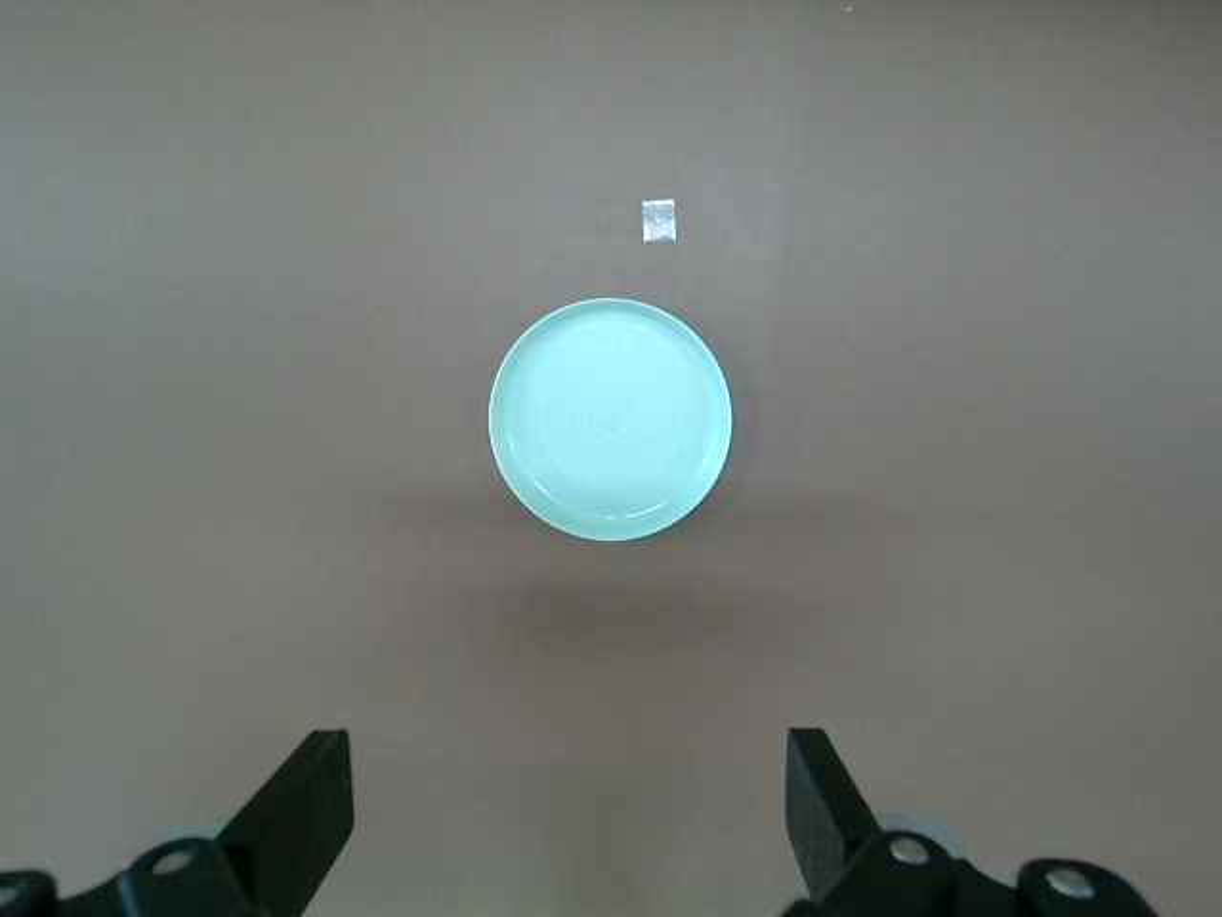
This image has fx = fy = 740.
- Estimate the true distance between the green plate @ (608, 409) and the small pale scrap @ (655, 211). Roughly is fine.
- Close to 15 cm.
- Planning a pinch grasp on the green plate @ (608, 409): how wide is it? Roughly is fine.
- I'd estimate 18 cm.
